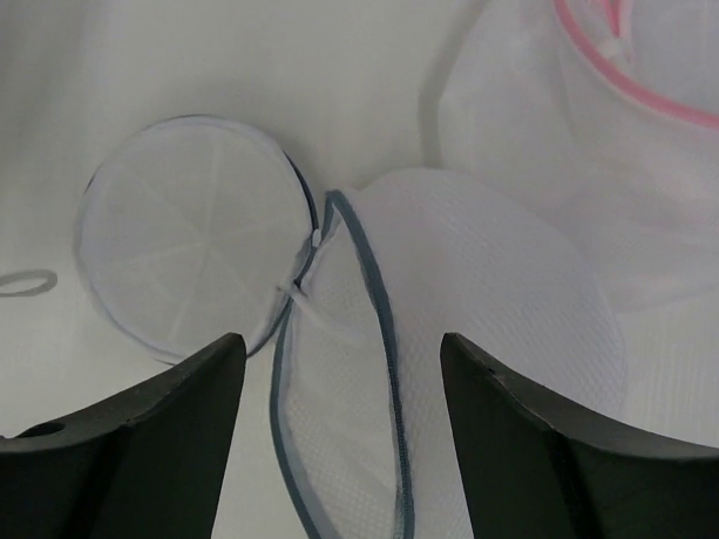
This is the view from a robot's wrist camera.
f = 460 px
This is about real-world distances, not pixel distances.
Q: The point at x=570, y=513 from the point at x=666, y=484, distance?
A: 19 mm
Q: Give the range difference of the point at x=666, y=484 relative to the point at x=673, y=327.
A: -239 mm
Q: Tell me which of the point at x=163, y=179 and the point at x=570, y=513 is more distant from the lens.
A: the point at x=163, y=179
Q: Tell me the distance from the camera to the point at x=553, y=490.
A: 67 mm
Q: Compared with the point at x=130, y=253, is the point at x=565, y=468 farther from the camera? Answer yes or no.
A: no
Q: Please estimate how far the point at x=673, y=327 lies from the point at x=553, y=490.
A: 276 mm
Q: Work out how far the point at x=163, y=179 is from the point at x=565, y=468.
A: 309 mm
